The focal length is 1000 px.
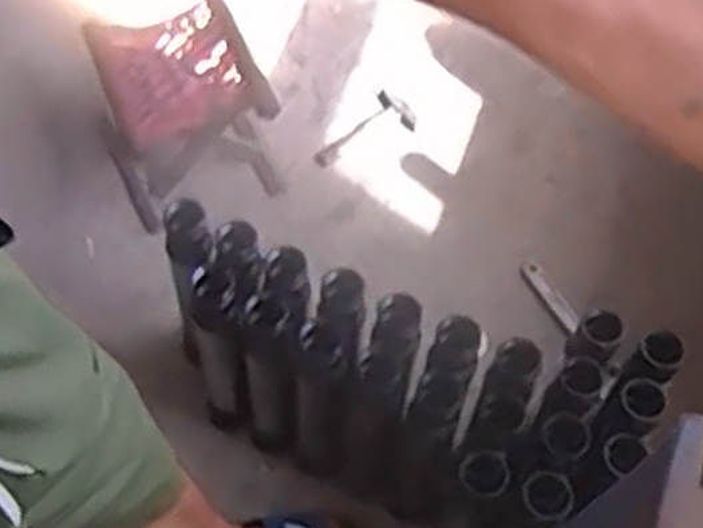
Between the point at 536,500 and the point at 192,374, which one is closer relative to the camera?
the point at 536,500

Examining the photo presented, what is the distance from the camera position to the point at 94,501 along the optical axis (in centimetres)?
80.5

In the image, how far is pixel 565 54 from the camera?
1.144 feet

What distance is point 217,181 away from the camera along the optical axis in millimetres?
1791

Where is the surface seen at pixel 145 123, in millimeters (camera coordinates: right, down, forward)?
(-331, -224, 1611)

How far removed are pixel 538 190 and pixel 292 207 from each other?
17.25 inches

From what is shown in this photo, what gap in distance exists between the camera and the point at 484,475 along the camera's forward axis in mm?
1139

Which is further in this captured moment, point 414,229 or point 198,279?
point 414,229

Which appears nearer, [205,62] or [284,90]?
[205,62]

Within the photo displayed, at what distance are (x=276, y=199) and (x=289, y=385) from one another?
58.0 centimetres

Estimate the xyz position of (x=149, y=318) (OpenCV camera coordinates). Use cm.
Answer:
(-33.7, 9.1, 166.8)

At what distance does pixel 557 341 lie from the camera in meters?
1.654

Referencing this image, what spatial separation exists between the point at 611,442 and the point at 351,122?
94.0cm

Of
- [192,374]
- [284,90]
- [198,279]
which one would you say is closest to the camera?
[198,279]

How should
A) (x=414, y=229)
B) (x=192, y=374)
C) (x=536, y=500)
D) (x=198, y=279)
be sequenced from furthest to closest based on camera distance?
(x=414, y=229) > (x=192, y=374) > (x=198, y=279) > (x=536, y=500)

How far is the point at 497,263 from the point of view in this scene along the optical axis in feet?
5.690

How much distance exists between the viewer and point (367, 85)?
193.1 centimetres

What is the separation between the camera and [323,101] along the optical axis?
1926 mm

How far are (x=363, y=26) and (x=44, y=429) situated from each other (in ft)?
5.219

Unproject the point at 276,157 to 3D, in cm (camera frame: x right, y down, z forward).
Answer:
(-13.8, -19.6, 185.0)

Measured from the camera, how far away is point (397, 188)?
182.1 cm

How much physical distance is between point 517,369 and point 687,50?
89.8 cm

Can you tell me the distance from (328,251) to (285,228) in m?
0.087
